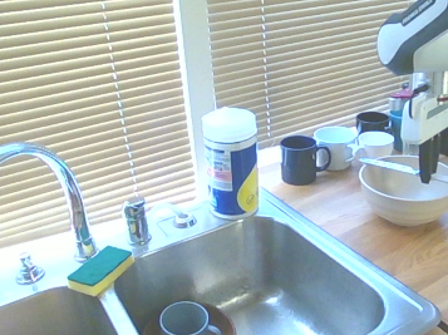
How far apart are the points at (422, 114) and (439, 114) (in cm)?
8.5
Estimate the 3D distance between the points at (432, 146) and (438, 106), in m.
0.076
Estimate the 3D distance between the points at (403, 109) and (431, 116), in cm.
6.3
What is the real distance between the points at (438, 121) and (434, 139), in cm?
3.9
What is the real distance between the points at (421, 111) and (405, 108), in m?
0.026
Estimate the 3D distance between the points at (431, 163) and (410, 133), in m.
0.113
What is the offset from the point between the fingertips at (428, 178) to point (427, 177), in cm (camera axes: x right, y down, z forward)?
-0.7, -0.3, -1.2
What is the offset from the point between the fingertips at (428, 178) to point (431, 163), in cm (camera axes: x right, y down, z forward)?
-0.6, -3.0, -3.0
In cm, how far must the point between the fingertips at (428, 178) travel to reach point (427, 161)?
4.6
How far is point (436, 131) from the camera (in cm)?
91.0
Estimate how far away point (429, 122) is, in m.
0.881
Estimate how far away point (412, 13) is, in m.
0.706
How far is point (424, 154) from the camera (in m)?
0.934
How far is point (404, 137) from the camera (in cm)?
86.6
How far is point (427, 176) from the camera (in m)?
0.950
